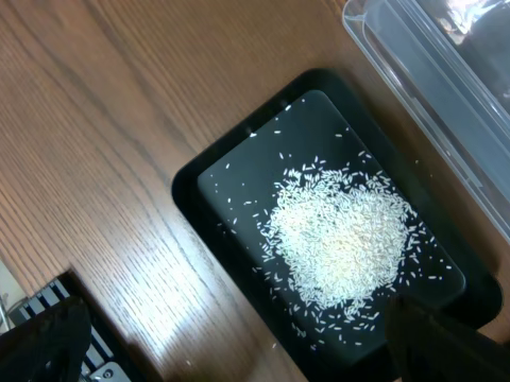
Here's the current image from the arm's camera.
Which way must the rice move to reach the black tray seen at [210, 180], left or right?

Left.

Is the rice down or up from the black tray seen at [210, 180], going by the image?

Down.

